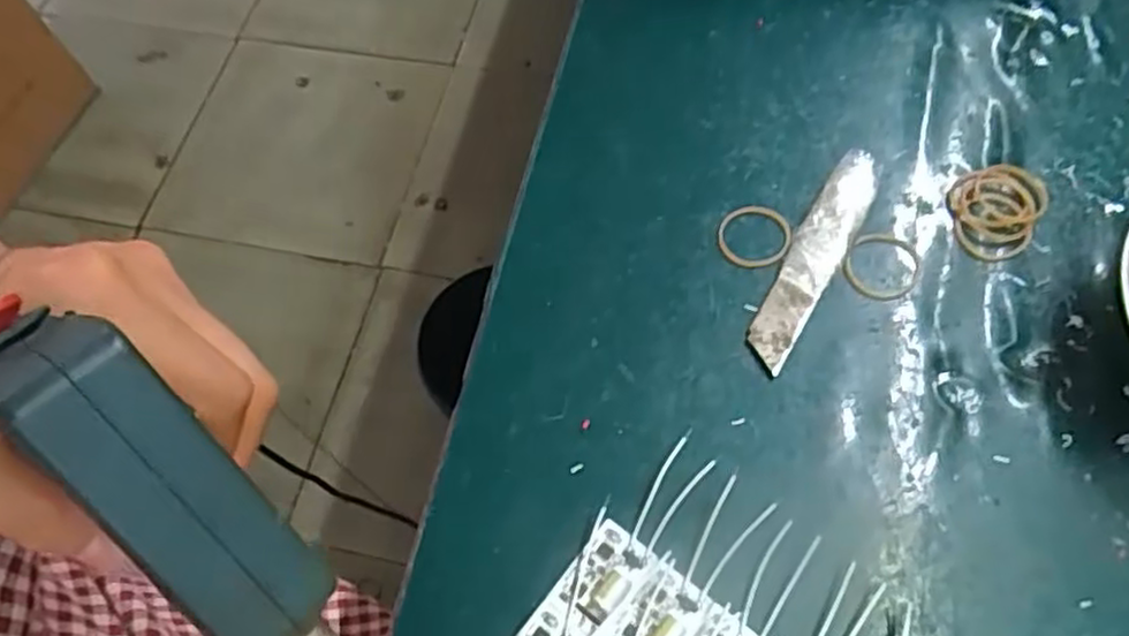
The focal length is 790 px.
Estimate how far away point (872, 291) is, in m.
0.31
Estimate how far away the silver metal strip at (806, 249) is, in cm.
31.8
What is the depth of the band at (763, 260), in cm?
32.7
